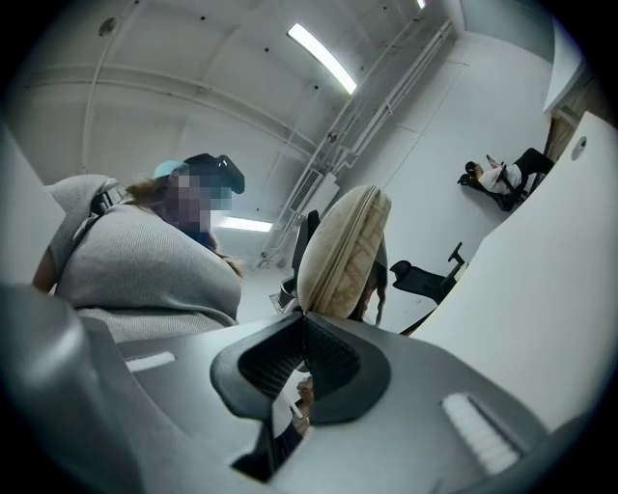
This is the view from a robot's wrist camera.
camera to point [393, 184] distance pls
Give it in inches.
84.4 in
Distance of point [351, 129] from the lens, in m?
2.363 m
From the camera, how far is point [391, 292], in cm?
210.7 cm
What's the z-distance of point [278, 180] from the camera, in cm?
257.2 cm
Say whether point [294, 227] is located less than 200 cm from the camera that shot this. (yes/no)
No
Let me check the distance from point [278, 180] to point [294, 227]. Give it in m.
1.109 m
